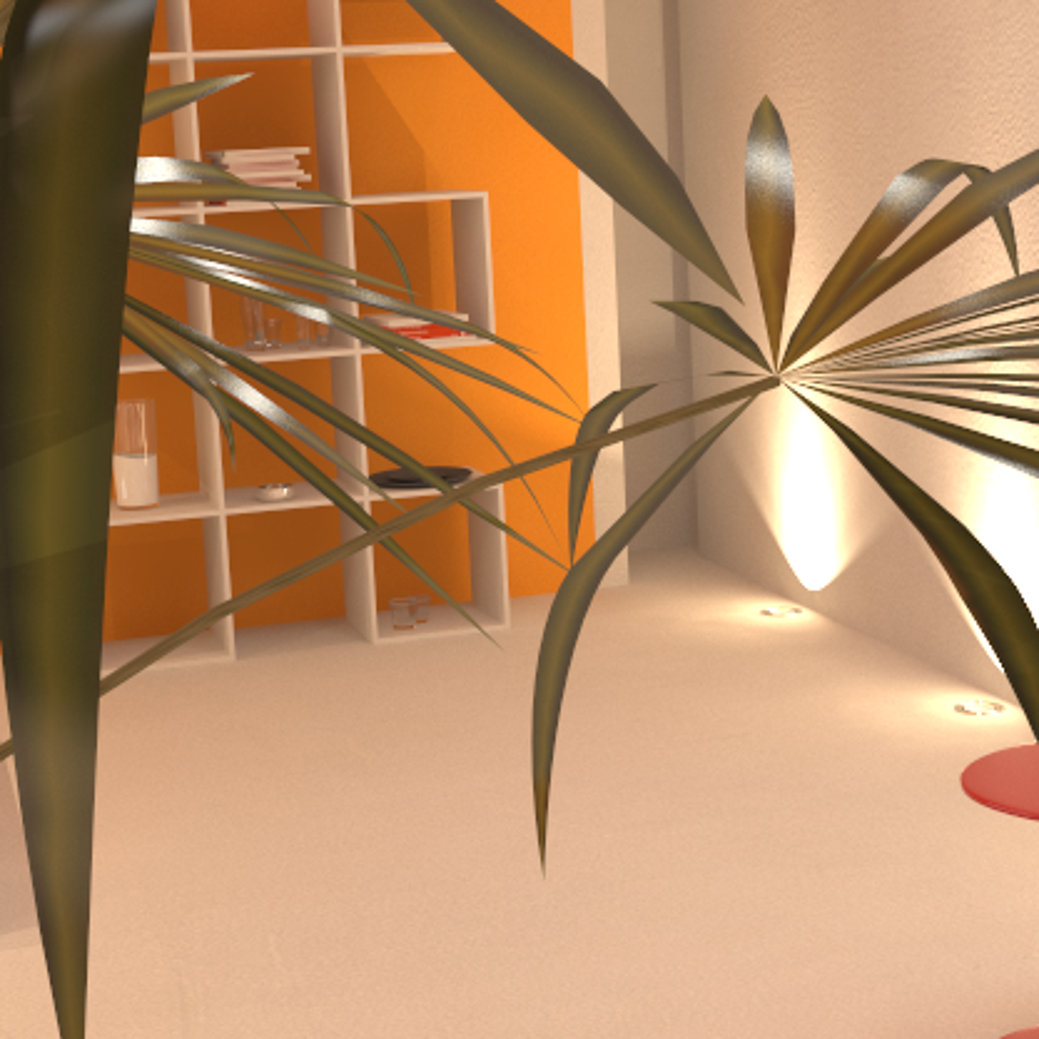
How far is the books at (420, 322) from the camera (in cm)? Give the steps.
Endpoints: (363, 317), (466, 320)
Real size ≈ 28.4 cm
Apparent size = √((466 − 363)² + (320 − 317)²) = 103 px
Focal length ≈ 2210 px
Depth = focal length × real size / apparent size = 2210 × 28.4 / 103 = 609.4 cm
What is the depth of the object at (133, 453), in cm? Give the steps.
Endpoints: (132, 399), (137, 508)
Real size ≈ 29.5 cm
Apparent size = √((137 − 132)² + (508 − 399)²) = 109 px
Depth = focal length × real size / apparent size = 2210 × 29.5 / 109 = 598.1 cm
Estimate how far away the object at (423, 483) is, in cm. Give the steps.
Endpoints: (372, 481), (471, 477)
Real size ≈ 27.7 cm
Apparent size = √((471 − 372)² + (481 − 477)²) = 99 px
Depth = focal length × real size / apparent size = 2210 × 27.7 / 99 = 618.4 cm
